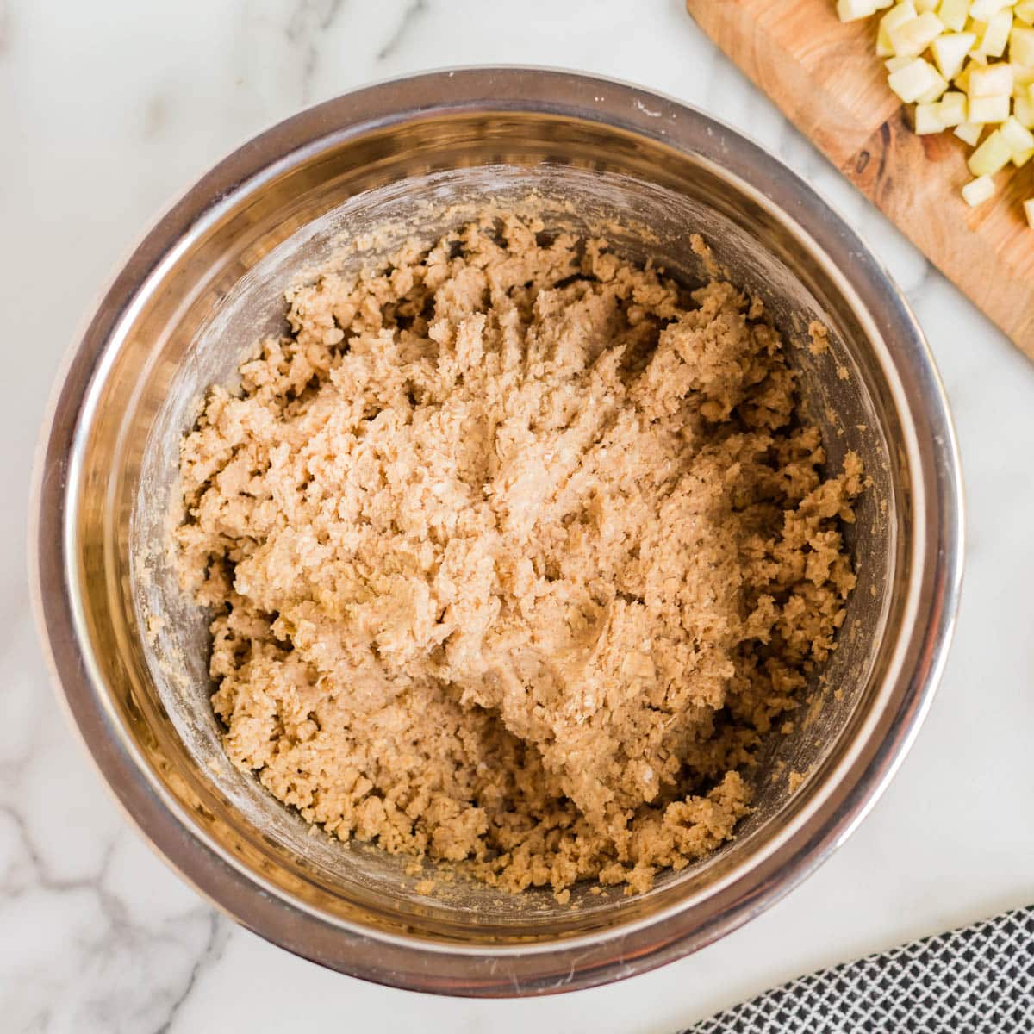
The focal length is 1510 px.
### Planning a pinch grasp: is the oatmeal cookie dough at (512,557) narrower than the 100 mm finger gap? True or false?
False

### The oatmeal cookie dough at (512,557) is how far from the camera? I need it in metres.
0.434 m

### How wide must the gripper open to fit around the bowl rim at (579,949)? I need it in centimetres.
24.5 cm

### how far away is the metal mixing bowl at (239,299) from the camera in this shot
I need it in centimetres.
44.1 cm

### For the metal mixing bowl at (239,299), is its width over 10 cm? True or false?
True

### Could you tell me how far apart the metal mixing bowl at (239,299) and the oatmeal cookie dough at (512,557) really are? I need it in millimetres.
110 mm

